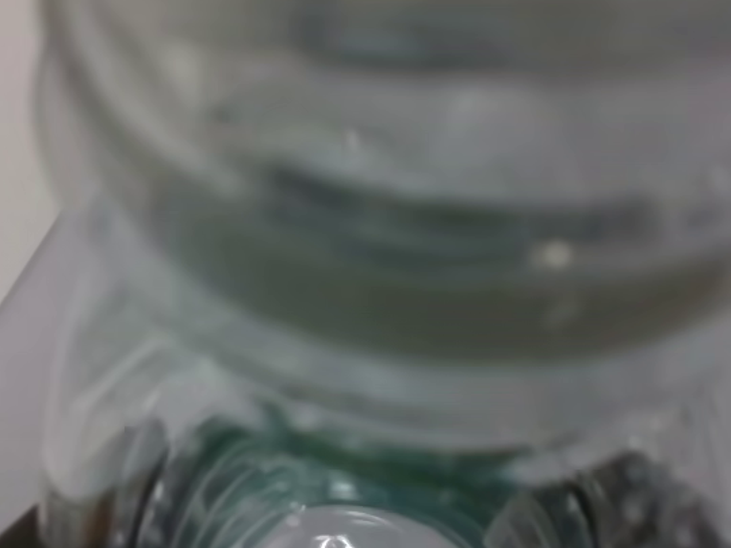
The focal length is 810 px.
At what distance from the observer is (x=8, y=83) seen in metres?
0.238

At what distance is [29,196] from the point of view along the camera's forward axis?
304mm

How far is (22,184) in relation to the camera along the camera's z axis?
293mm

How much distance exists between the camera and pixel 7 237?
1.048 ft

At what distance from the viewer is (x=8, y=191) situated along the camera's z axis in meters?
0.291

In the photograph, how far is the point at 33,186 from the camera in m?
0.300

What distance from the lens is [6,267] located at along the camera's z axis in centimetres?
34.1
